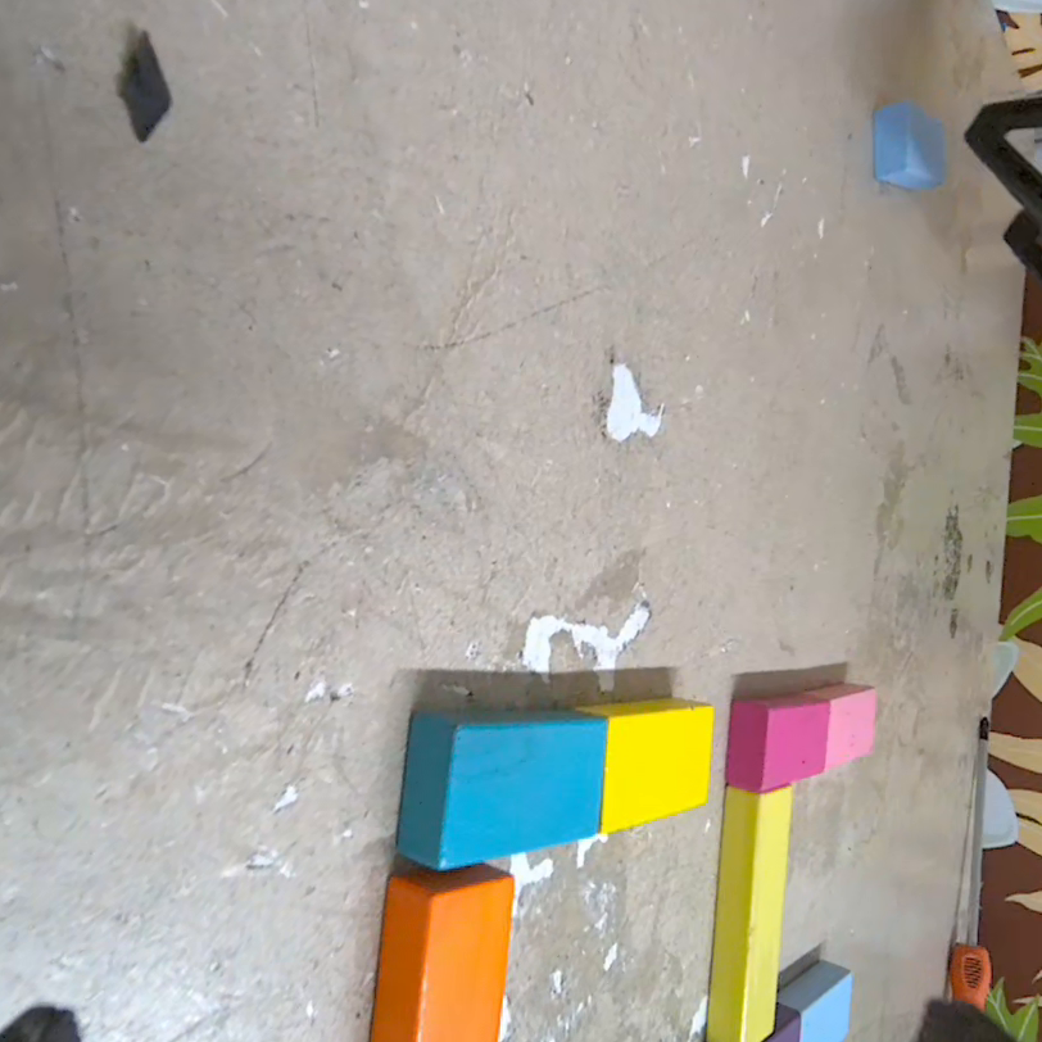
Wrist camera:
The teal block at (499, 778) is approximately 31 mm in width.
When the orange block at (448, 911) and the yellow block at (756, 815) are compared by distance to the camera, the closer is the orange block.
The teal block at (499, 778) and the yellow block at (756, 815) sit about 151 mm from each other.
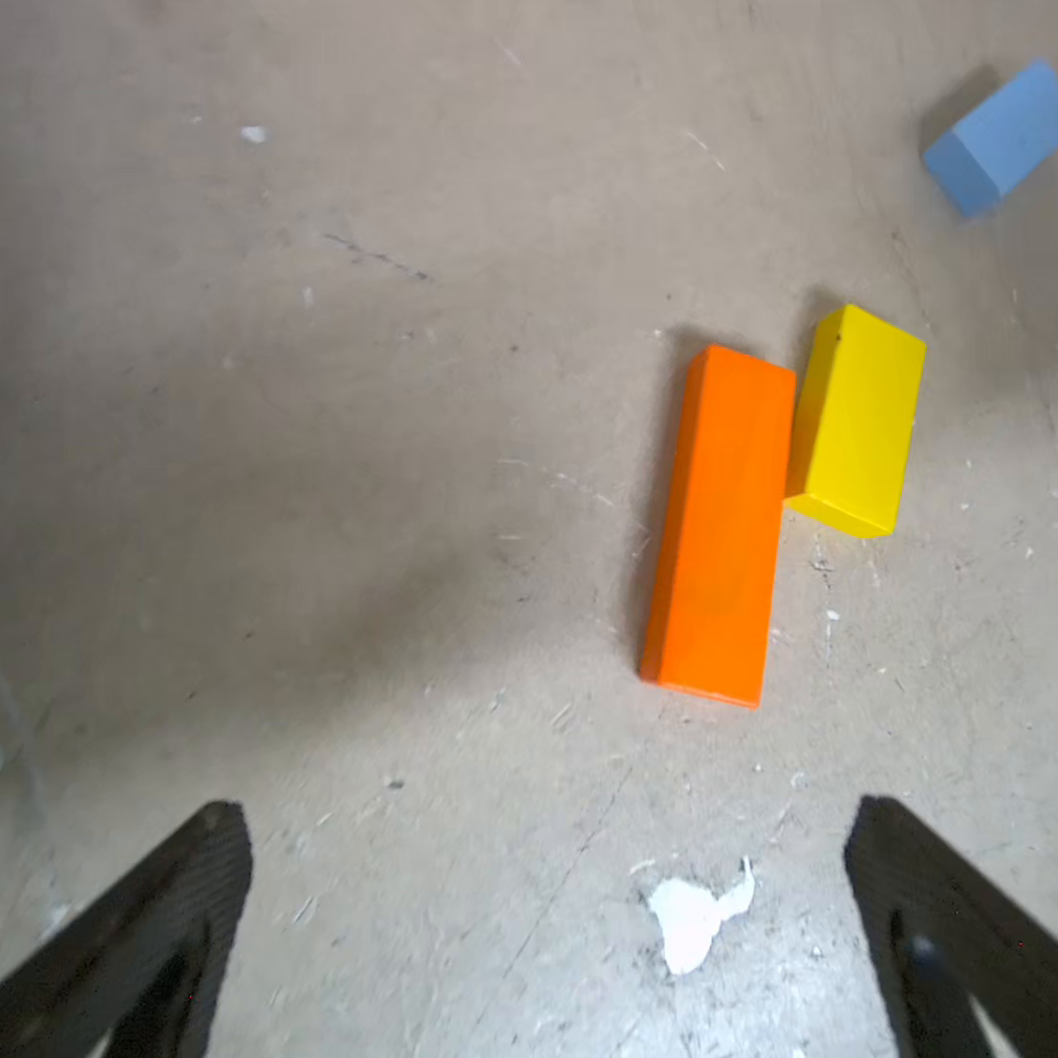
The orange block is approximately 32 mm in width.
